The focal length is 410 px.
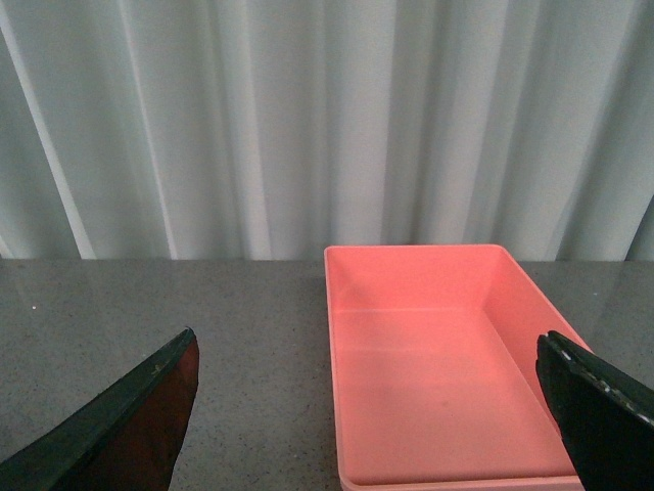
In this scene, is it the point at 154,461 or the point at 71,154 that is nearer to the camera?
the point at 154,461

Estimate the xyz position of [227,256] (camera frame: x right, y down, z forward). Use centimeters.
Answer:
(-18.4, 1.1, 75.0)

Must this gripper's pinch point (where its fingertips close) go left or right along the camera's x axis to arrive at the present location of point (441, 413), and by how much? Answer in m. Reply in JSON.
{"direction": "right", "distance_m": 0.115}

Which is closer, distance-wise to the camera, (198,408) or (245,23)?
(198,408)

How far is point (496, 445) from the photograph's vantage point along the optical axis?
15.76 inches

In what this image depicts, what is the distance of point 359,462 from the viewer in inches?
15.18

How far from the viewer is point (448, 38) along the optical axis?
1.840ft

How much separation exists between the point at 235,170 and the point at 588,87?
1.739ft

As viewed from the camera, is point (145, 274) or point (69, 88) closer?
point (69, 88)

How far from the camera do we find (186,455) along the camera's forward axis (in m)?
0.394

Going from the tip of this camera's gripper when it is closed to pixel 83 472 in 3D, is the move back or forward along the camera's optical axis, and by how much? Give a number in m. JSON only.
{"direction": "back", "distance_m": 0.040}

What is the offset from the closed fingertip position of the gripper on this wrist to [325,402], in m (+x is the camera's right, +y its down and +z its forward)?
(-0.010, 0.145, 0.348)

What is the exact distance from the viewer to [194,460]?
15.34 inches

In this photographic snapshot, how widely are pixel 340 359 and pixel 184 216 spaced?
0.371 meters

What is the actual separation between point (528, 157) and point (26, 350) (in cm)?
77.6

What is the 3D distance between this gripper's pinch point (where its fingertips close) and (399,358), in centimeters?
42.7

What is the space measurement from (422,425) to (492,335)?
0.602 feet

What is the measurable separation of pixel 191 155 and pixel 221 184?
0.219 feet

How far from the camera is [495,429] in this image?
16.38 inches

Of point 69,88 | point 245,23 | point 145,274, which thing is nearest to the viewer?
point 245,23

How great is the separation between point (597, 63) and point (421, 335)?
43.9cm

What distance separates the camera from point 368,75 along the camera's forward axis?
22.28 inches

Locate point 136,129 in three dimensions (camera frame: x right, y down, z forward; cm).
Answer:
(-29.2, -18.5, 61.9)

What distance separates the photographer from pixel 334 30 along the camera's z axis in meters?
0.547

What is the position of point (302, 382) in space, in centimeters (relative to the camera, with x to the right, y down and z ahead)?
(-2.8, 15.4, 47.5)

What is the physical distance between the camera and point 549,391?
0.309ft

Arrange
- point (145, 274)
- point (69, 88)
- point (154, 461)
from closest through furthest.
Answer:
point (154, 461)
point (69, 88)
point (145, 274)
